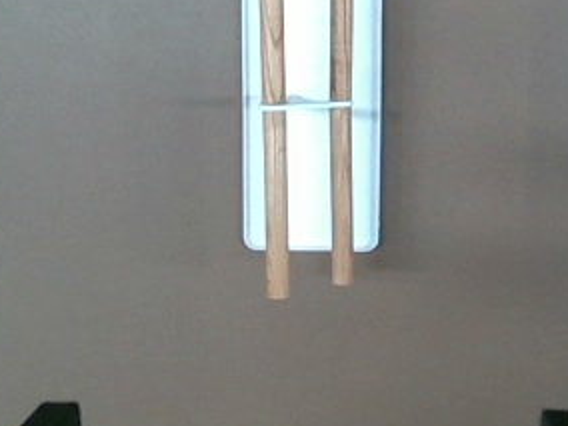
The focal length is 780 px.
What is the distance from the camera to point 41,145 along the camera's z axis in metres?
0.628

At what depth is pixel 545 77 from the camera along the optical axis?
0.577 metres

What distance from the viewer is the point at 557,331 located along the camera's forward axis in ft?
2.013

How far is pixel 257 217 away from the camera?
0.611 m

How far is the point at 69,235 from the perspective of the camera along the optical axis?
640 millimetres

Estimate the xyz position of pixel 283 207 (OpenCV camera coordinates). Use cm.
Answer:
(0.0, -0.4, 48.7)

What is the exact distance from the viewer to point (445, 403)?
2.082 feet

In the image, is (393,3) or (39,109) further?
(39,109)

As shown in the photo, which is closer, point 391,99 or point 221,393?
point 391,99

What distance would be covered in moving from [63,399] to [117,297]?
9.9 centimetres

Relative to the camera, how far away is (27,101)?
0.622 m

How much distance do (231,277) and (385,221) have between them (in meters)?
0.131

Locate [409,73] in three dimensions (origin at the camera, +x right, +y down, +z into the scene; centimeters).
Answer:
(9.7, -10.8, 58.8)

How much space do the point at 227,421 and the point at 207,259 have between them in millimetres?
137

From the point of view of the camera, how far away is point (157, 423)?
2.174 feet

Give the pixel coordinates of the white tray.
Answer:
(311, 93)

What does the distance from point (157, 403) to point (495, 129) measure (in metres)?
0.353

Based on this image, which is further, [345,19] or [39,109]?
[39,109]
